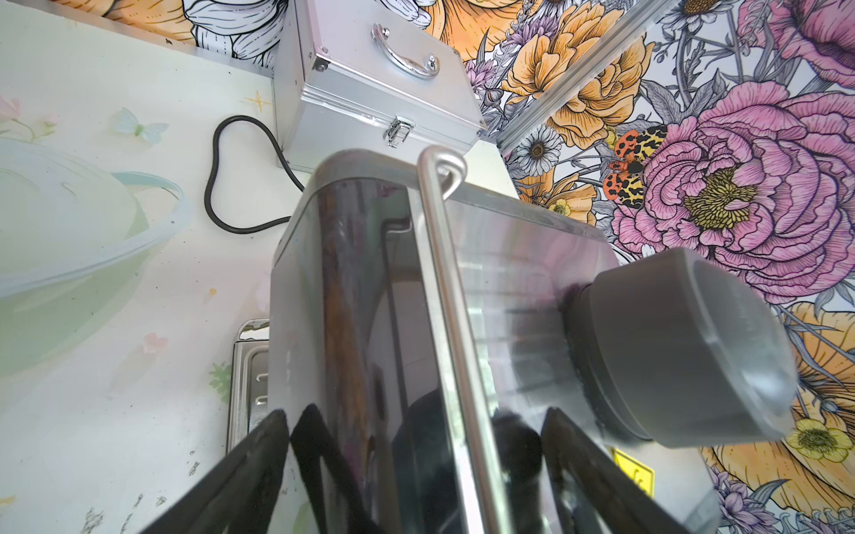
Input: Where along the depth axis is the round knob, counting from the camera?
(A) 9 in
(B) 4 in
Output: (B)
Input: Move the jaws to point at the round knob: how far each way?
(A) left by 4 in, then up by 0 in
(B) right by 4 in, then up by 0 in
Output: (B)
